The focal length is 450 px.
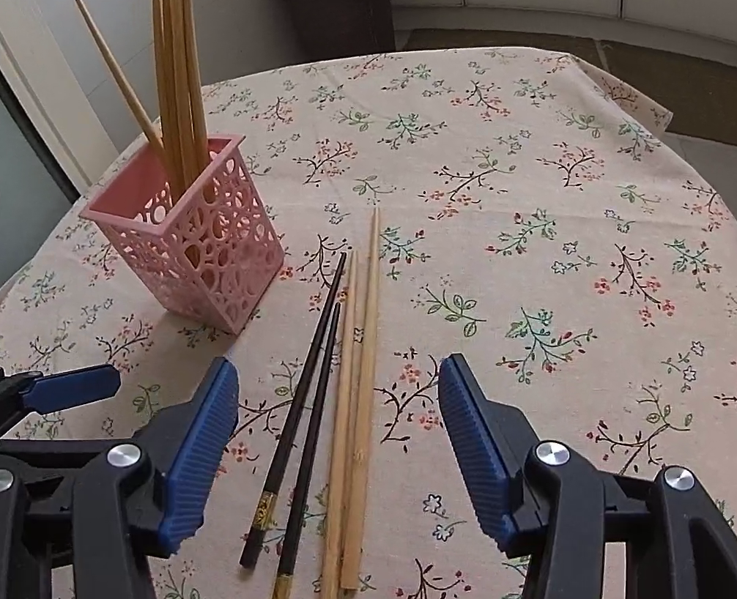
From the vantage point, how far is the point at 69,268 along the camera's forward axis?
0.34 m

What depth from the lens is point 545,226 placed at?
0.920 ft

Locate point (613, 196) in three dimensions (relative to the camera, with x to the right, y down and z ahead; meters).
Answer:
(0.177, -0.069, 0.284)

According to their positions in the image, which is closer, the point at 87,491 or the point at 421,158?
the point at 87,491

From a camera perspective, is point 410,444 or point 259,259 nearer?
point 410,444

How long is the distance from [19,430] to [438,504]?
0.29 metres

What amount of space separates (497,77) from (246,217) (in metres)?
0.28

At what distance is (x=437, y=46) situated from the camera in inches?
38.30

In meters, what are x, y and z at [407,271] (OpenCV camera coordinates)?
(0.024, -0.017, 0.279)

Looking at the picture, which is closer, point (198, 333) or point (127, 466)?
point (127, 466)

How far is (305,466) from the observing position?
0.22 m

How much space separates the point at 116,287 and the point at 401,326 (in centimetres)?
22.7

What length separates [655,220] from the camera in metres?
0.27

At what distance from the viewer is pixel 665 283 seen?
237 mm

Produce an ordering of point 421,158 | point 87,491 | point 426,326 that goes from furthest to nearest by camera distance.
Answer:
point 421,158 → point 426,326 → point 87,491

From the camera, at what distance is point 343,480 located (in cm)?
20.8

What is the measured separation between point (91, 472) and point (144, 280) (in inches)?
8.77

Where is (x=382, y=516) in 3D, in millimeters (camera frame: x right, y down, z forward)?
(8, 103, 198)

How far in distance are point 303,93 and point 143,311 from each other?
0.895ft

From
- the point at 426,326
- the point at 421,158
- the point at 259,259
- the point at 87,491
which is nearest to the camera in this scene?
the point at 87,491

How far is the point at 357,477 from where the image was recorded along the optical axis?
208mm

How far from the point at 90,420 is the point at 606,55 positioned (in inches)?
46.21

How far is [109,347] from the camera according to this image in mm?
284
